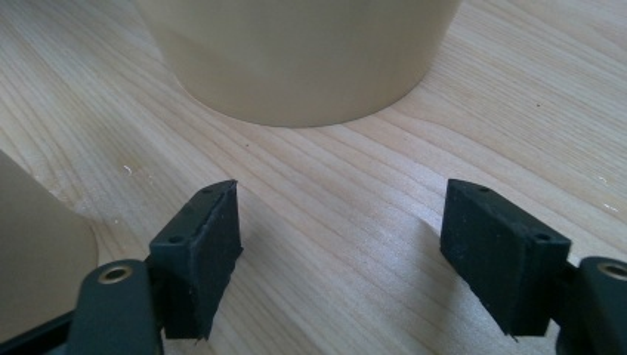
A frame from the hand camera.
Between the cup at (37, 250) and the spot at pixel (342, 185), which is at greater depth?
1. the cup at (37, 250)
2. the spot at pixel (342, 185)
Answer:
2. the spot at pixel (342, 185)
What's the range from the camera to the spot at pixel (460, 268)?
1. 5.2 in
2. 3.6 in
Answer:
2. 3.6 in
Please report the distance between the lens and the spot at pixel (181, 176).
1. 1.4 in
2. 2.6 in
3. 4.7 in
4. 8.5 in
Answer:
3. 4.7 in
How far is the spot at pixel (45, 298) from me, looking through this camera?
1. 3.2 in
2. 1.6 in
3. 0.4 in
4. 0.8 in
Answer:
1. 3.2 in
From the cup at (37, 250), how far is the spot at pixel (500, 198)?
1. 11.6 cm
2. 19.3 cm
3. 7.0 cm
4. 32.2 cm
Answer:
1. 11.6 cm
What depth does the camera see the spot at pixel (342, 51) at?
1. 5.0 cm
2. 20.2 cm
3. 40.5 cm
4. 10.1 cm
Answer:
4. 10.1 cm
